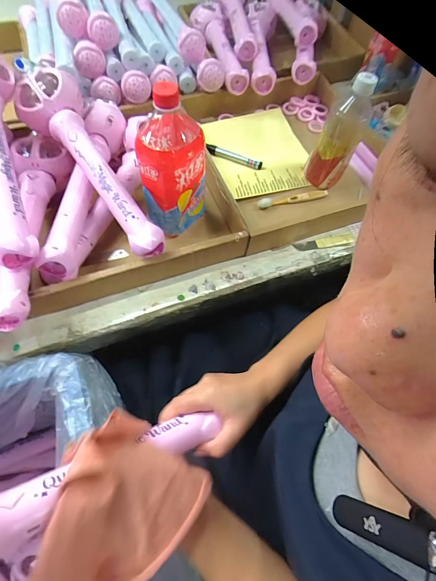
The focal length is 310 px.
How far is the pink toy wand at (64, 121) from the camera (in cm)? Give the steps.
Opposite edges: (34, 68), (143, 257)
Real span parallel to the image plane ≈ 33.0 cm
Span in the image = √((143 - 34)² + (257 - 68)²) = 218 px
Distance = focal length × real span / span in the image = 310 × 33.0 / 218 = 46.9 cm
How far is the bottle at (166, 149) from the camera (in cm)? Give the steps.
Opposite edges: (170, 81), (170, 237)
Real span parallel to the image plane ≈ 22.8 cm
Span in the image = 237 - 81 = 156 px
Distance = focal length × real span / span in the image = 310 × 22.8 / 156 = 45.3 cm
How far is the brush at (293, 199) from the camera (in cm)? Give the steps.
Opposite edges: (257, 205), (328, 192)
Real span parallel to the image plane ≈ 13.4 cm
Span in the image = √((328 - 257)² + (205 - 192)²) = 72 px
Distance = focal length × real span / span in the image = 310 × 13.4 / 72 = 57.7 cm
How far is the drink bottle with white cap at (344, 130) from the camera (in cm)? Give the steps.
Opposite edges: (369, 72), (317, 188)
Real span parallel to the image plane ≈ 21.6 cm
Span in the image = √((369 - 317)² + (188 - 72)²) = 127 px
Distance = focal length × real span / span in the image = 310 × 21.6 / 127 = 52.7 cm
